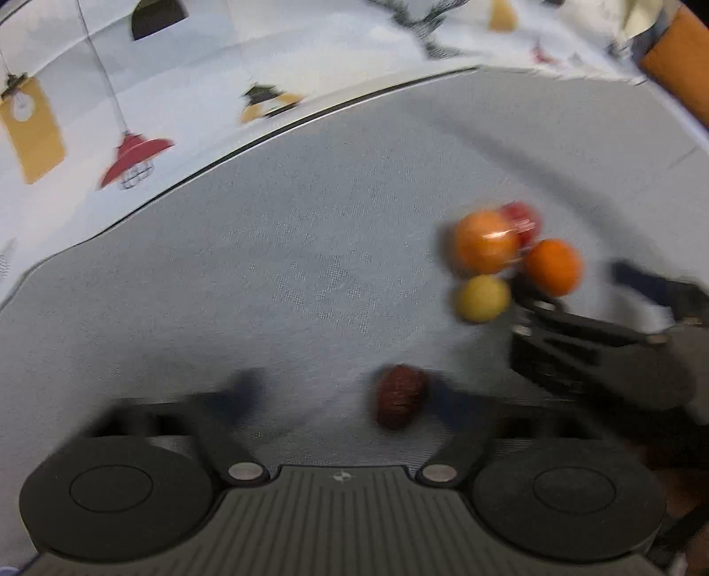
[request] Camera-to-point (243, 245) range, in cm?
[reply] 19.2
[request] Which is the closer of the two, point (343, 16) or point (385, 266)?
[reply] point (385, 266)
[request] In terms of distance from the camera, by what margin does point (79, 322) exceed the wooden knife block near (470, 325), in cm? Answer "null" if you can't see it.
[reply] null
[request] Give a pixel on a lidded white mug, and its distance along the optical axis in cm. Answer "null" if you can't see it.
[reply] null
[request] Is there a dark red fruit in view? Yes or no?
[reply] yes
